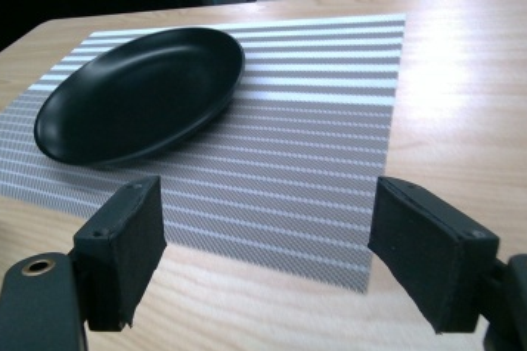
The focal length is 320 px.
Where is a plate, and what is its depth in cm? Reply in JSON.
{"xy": [140, 98], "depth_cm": 33.2}
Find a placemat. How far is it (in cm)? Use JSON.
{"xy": [269, 179], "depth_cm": 23.1}
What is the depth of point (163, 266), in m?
0.21
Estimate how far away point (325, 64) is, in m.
0.31
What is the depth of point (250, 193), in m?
0.23
